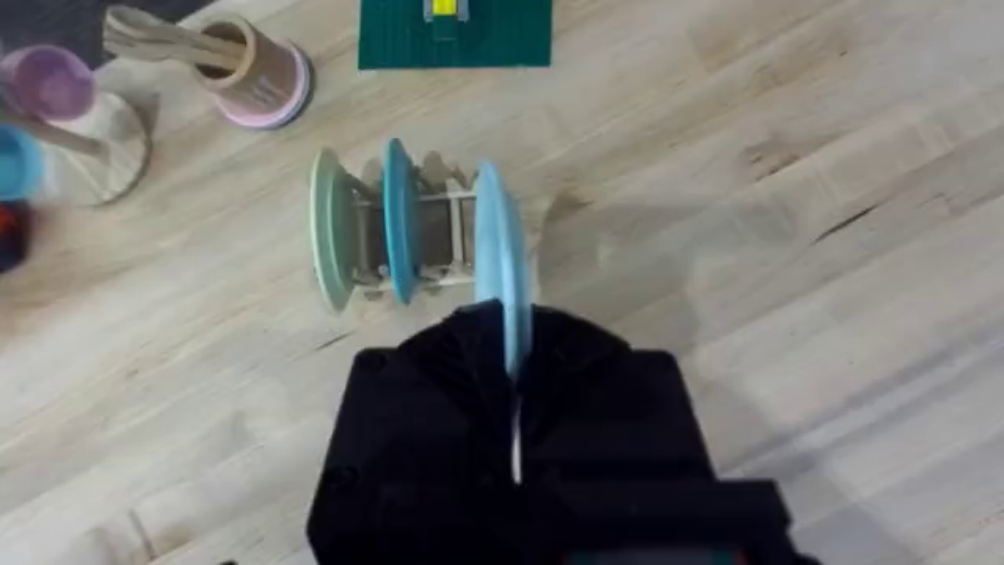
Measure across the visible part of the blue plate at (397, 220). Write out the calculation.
Physical size ~ 10.2 cm
Edge pixels: (401, 143), (401, 300)
Apparent size = 300 - 143 = 157 px
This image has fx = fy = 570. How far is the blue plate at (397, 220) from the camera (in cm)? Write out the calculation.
Depth = focal length * physical size / apparent size = 570 * 10.2 / 157 = 37.0 cm
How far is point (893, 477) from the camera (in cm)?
41.1
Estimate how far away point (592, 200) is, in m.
0.451
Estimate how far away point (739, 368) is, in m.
0.429
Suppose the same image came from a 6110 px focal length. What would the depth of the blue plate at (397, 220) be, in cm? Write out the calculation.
Depth = focal length * physical size / apparent size = 6110 * 10.2 / 157 = 397.0 cm
